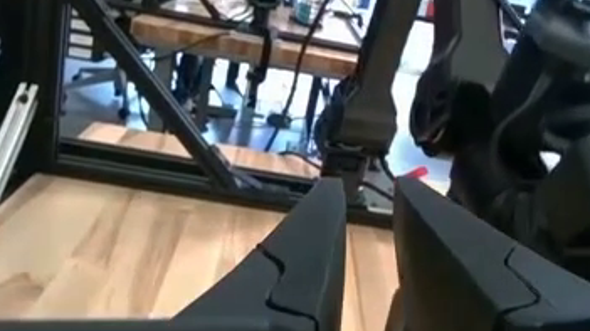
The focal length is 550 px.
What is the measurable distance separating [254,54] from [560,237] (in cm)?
142.9

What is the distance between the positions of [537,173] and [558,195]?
0.144 ft

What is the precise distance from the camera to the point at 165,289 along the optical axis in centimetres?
50.0

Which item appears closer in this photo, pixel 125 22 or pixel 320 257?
pixel 320 257

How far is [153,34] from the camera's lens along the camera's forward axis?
5.230 feet

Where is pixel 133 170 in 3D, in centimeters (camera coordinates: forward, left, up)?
(66.4, 19.0, -0.4)

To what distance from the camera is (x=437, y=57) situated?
0.342 m

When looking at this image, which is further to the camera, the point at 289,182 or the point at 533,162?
the point at 289,182

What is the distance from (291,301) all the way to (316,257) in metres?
0.011

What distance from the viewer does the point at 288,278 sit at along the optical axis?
0.068 metres

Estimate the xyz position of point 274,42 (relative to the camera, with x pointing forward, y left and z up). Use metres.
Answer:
(1.597, 0.058, 0.363)

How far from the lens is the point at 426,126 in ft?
1.094

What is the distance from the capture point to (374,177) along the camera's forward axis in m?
0.701

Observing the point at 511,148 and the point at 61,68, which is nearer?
the point at 511,148

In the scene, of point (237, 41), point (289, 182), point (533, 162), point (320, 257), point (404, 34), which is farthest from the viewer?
point (237, 41)

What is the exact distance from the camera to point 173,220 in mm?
608

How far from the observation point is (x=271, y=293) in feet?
0.212

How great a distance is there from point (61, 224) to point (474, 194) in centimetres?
42.8

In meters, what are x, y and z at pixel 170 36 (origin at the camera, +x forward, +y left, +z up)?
(1.591, 0.361, 0.379)

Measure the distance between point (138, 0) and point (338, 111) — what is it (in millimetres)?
1336

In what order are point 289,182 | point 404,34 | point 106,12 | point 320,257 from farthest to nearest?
point 289,182
point 106,12
point 404,34
point 320,257

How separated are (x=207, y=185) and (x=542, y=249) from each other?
0.478 m

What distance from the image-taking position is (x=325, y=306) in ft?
0.219
